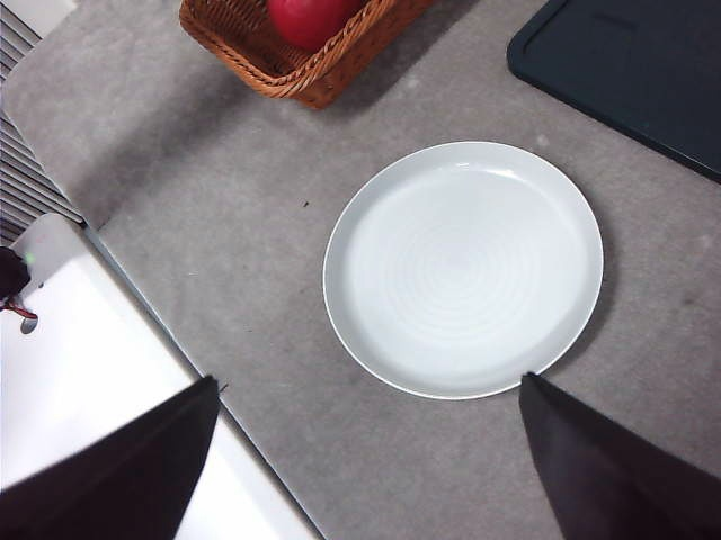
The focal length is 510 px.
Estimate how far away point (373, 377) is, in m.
0.346
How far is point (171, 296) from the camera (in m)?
0.428
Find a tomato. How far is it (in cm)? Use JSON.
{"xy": [306, 18], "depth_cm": 41.8}
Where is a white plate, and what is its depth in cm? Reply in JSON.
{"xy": [464, 268], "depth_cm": 35.0}
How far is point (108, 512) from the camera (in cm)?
8.0
